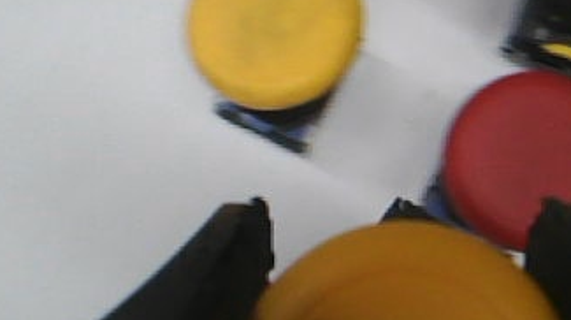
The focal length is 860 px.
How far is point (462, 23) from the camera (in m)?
0.26
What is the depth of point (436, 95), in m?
0.26
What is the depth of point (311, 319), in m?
0.10
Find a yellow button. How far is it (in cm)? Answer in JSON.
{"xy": [276, 16], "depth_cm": 18.2}
